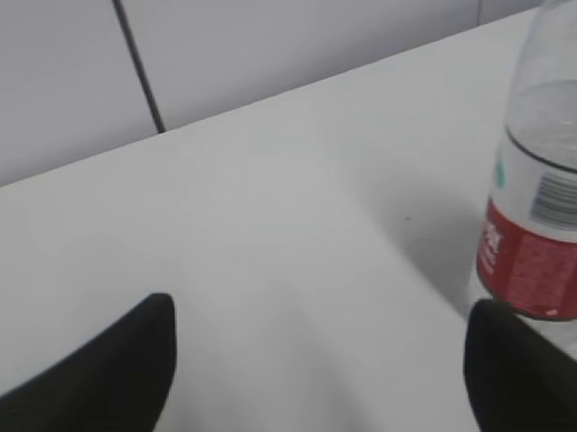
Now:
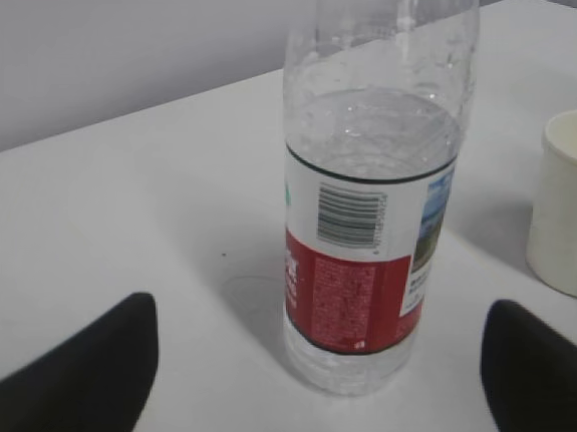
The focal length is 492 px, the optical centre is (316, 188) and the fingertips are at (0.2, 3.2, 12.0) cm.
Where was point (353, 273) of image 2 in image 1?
[558, 251]
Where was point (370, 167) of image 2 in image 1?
out of view
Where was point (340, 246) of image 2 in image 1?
[550, 227]
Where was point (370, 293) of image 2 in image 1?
[571, 269]
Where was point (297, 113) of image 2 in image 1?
[524, 104]
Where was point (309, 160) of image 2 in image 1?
[534, 151]
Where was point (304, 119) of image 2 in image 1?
[531, 111]
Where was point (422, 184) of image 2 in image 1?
out of view
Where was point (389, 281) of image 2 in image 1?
out of view
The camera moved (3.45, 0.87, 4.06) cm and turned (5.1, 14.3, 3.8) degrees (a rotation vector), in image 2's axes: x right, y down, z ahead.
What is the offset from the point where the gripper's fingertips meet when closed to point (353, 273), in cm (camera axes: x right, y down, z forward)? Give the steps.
In image 1: (558, 251)
Lens distortion: small
With the camera's turn undone = (558, 251) rotated by (-5.1, -14.3, -3.8) degrees = (426, 278)
Parallax in x = 426 - 353 = 73 px
Pixels from centre = 426 - 316 = 110 px
Depth = (focal length · move right - pixels from centre · move ahead) / parallax = (492 · 3.45 - 110 · 4.06) / 73 = (1697.4 - 446.6) / 73 = 1250.8 / 73 = 17.1 cm
Right of the camera = (x - centre x) · depth / focal length = (353 - 316) · 17.1 / 492 = 1.3 cm
Down from the camera = (y - centre y) · depth / focal length = (273 - 188) · 17.1 / 492 = 3.0 cm
From the fingertips = (right, down, depth) - fingertips = (1.3, 3.0, 17.1) - (0.2, 3.2, 12.0) = (1.1, -0.2, 5.1) cm
Between the fingers? no
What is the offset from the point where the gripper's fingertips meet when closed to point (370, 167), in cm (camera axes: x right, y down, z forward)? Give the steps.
In image 1: out of view, so can't triangulate
Depth ≈ 15.5 cm
Right of the camera = (x - centre x) · depth / focal length = (370 - 316) · 15.5 / 492 = 1.7 cm
Down from the camera = (y - centre y) · depth / focal length = (167 - 188) · 15.5 / 492 = -0.7 cm
From the fingertips = (right, down, depth) - fingertips = (1.7, -0.7, 15.5) - (0.2, 3.2, 12.0) = (1.5, -3.9, 3.5) cm
Between the fingers? no
